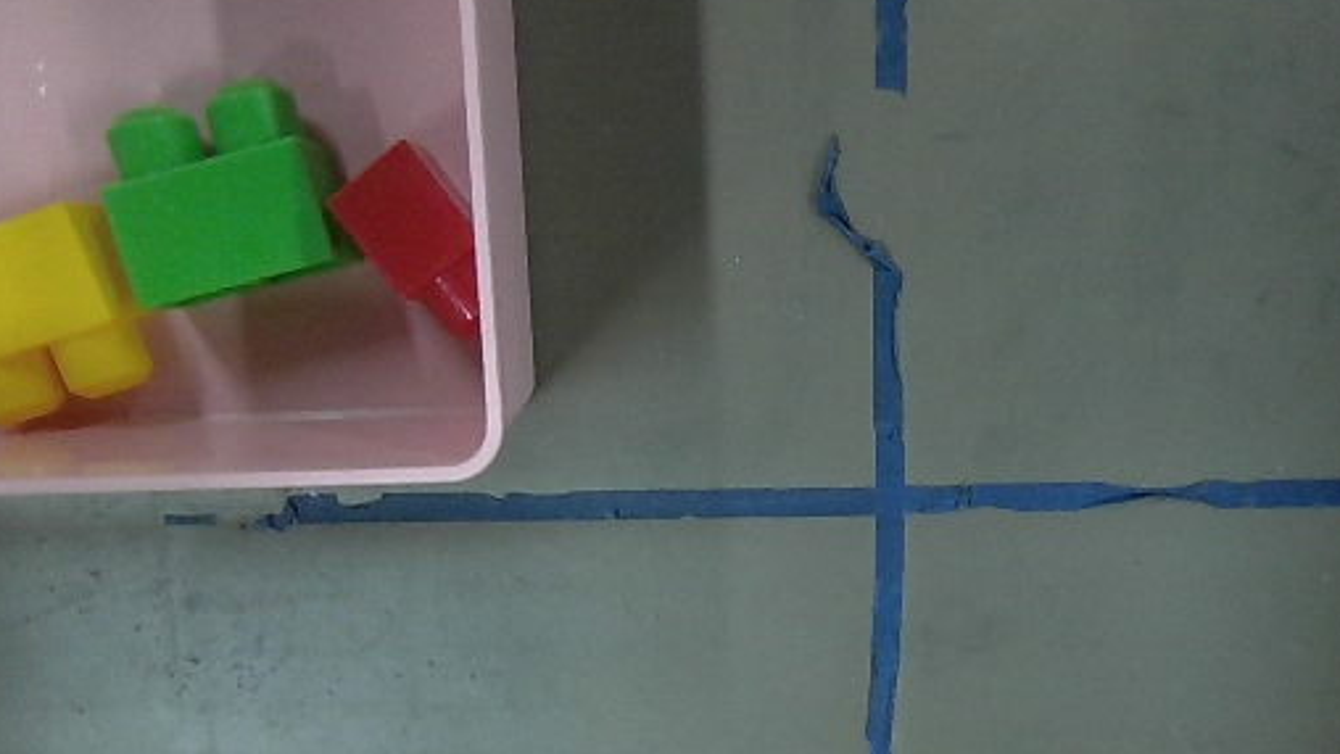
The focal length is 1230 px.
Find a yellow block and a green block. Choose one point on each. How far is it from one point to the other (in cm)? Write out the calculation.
Yellow block: at (19, 307), depth ≈ 37.9 cm
Green block: at (236, 220), depth ≈ 37.3 cm
Difference in the image plane ≈ 7.4 cm
Depth difference = 37.9 - 37.3 = 0.6 cm
Total distance = √(difference in the image plane² + depth difference²) = √(7.4² + 0.6²) = 7.4 cm
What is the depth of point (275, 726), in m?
0.44
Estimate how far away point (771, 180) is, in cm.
40.2
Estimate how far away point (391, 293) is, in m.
0.41
